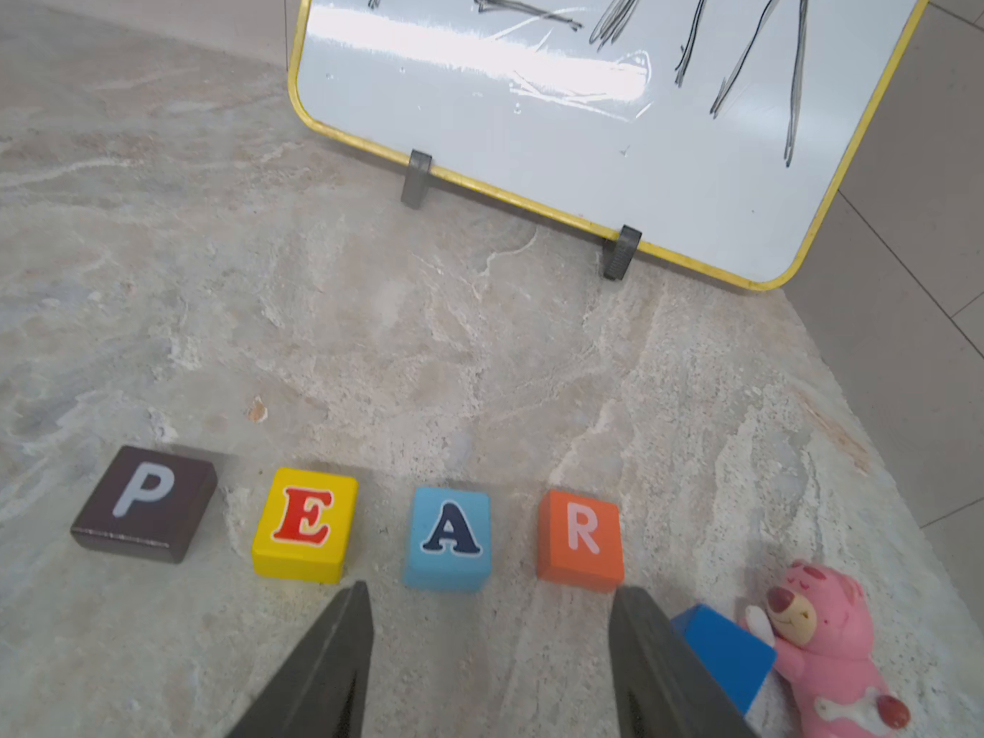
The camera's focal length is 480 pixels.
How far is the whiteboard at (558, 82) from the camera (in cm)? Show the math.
True size ~ 36.8 cm
Edge pixels: (291, 82), (886, 82)
Apparent size = 886 - 291 = 595 px
Distance from the camera = focal length * true size / apparent size = 480 * 36.8 / 595 = 29.7 cm
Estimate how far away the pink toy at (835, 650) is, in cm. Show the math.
True size ~ 3.5 cm
Edge pixels: (786, 678), (874, 630)
Apparent size = sqrt((874 - 786)**2 + (678 - 630)**2) = 100 px
Distance from the camera = focal length * true size / apparent size = 480 * 3.5 / 100 = 16.8 cm
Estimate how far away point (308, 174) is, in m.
0.317
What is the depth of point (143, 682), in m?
0.144
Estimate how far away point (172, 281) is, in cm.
23.8
